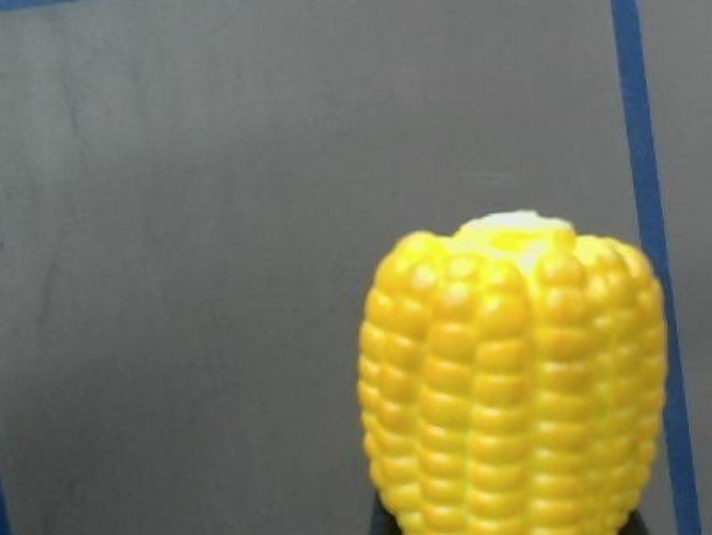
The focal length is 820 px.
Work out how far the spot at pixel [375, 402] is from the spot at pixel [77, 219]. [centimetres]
18.1 centimetres
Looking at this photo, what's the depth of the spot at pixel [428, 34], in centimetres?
27.7 centimetres
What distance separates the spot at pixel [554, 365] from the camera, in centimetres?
11.4 centimetres
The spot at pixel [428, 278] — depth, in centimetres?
11.9 centimetres
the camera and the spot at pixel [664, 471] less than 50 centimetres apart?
yes
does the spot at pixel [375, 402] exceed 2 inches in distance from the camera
yes
